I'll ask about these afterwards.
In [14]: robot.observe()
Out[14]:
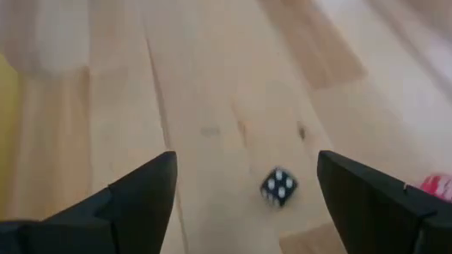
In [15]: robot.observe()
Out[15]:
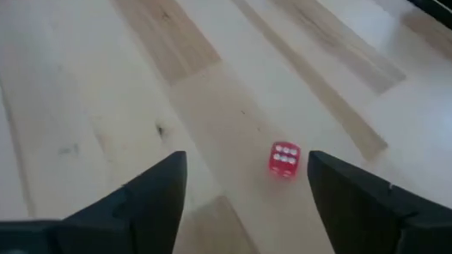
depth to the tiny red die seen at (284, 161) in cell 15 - 14 cm.
